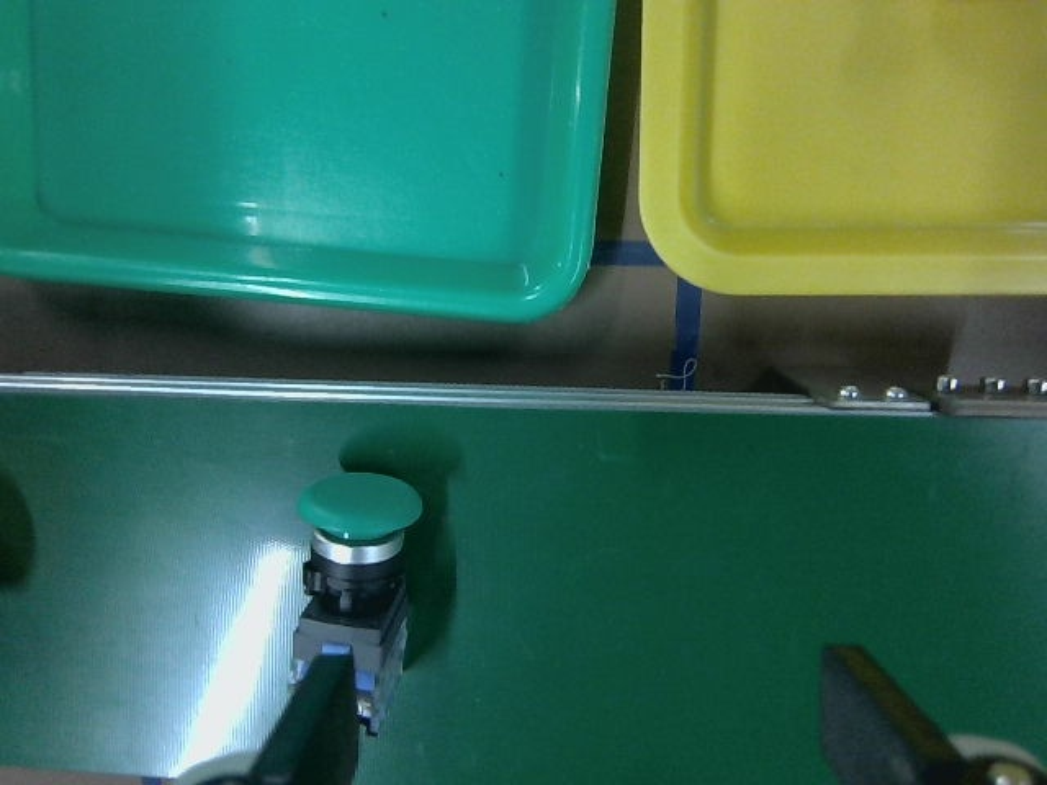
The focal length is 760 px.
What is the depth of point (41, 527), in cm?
26.8
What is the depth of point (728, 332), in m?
0.304
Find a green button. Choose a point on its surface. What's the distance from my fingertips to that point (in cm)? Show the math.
Where the fingertips would meet: pixel (582, 666), depth ≈ 16.0 cm
Green button: pixel (357, 506), depth ≈ 23.7 cm
Ahead = object depth − fingertip depth = 23.7 − 16.0 = 7.7 cm
Right of the fingertips ≈ -6.5 cm
Down from the fingertips ≈ -2.2 cm
Distance = √(ahead² + right² + down²) = √(7.7² + (-6.5)² + (-2.2)²) = 10.3 cm
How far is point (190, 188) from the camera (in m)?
0.307
